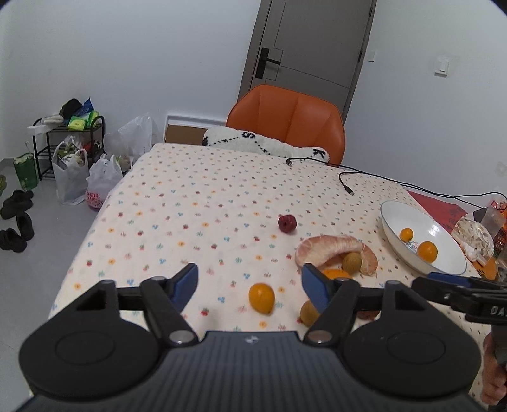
> With equal real widths, which would appear wider in the image: the small red fruit seen at column 287, row 223 or the orange seen at column 261, row 295?
the orange
> If this photo were flipped top to bottom, which half would the part of the white plate seen at column 398, row 216 appear in, left or right?
right
> Moving the small red fruit seen at column 287, row 223 and the orange seen at column 261, row 295 only sideways so that one eclipses the other as seen from the camera, which does the eclipsing, the small red fruit seen at column 287, row 223 or the orange seen at column 261, row 295?
the orange
> Scanning this photo from bottom to top, which do you reach first, the orange seen at column 261, row 295 or the small red fruit seen at column 287, row 223?
the orange
